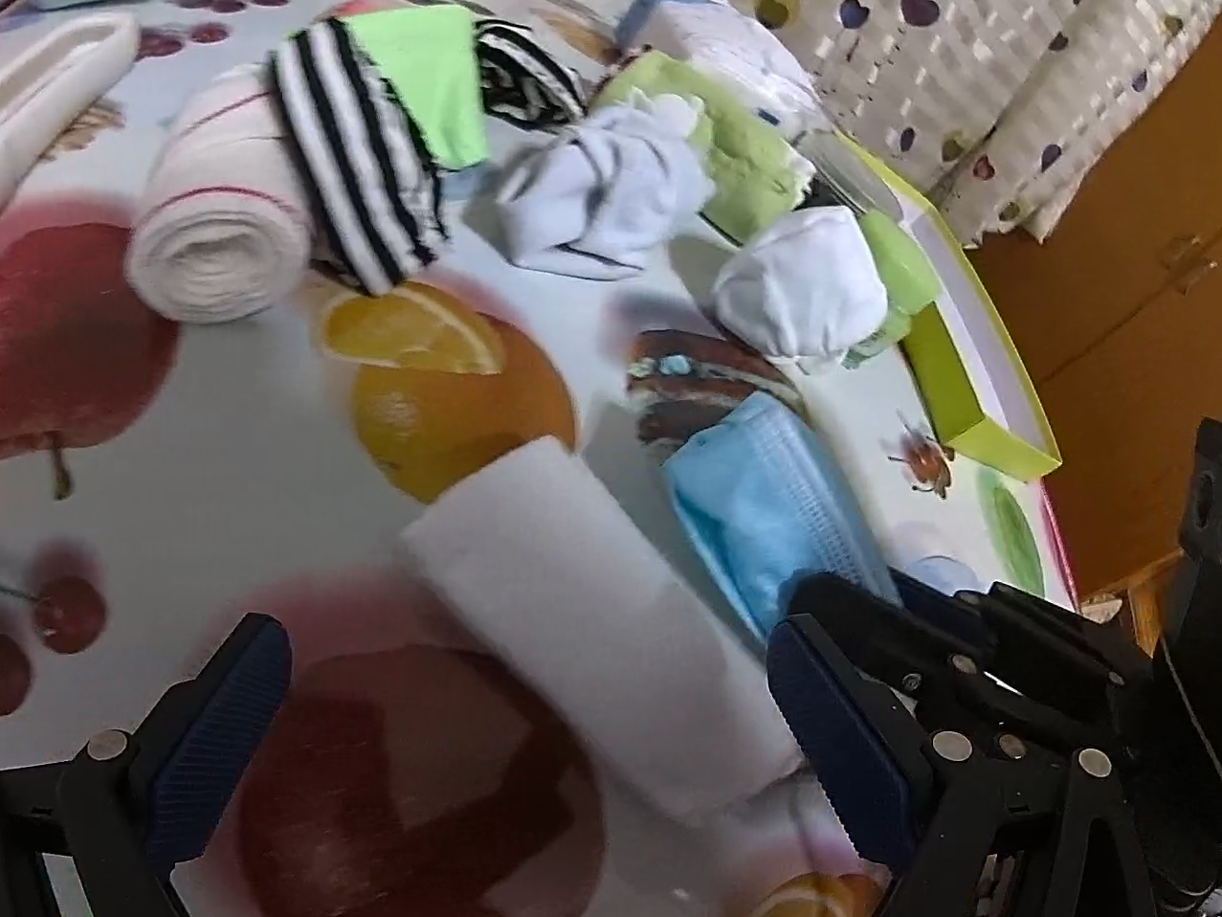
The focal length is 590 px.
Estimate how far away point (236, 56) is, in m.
0.194
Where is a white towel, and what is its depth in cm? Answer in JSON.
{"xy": [529, 550], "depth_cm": 12.5}
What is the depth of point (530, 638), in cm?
12.4
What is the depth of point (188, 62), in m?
0.182
